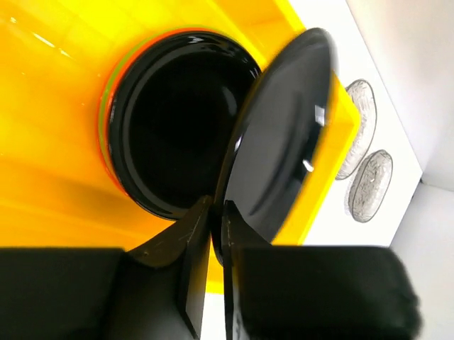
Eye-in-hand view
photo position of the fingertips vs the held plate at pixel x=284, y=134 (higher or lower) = lower
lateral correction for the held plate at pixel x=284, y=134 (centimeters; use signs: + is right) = +4.6
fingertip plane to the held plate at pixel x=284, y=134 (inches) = 2.4
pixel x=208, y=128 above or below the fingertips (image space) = above
